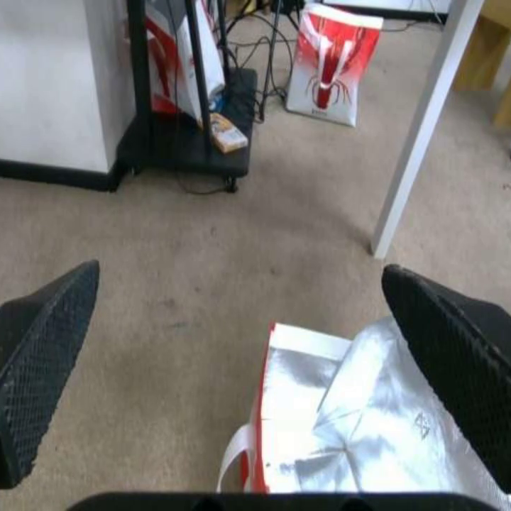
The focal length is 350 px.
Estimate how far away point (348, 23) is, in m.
1.244
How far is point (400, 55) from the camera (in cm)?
200.7
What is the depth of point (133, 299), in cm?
80.2
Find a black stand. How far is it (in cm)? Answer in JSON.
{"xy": [160, 143], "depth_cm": 108.7}
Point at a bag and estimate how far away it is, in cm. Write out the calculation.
Pixel: (337, 40)
Opposite edges: (295, 55), (363, 71)
Size in pixels = sqrt((363 - 295)**2 + (71 - 55)**2) = 70 px
Actual size ~ 25.4 cm
Depth = focal length * actual size / size in pixels = 350 * 25.4 / 70 = 127.0 cm
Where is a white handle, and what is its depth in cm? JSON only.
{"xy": [243, 438], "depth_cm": 35.7}
